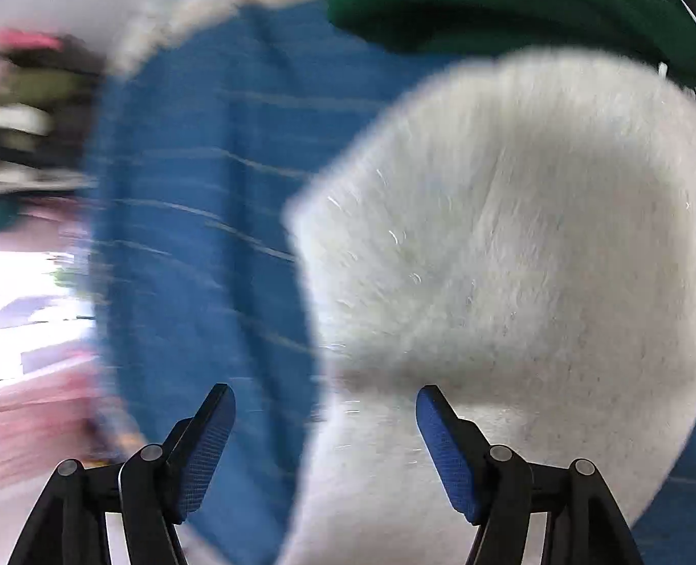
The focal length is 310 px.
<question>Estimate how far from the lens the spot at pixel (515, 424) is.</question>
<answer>13.4 cm</answer>
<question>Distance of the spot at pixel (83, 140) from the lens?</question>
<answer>33.6 cm</answer>
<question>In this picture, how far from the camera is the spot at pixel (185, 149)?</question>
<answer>23.9 cm</answer>
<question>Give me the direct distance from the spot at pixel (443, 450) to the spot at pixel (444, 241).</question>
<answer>9.1 cm</answer>
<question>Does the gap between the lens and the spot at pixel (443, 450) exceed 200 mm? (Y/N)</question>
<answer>N</answer>
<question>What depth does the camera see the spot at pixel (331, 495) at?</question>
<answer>19.4 cm</answer>
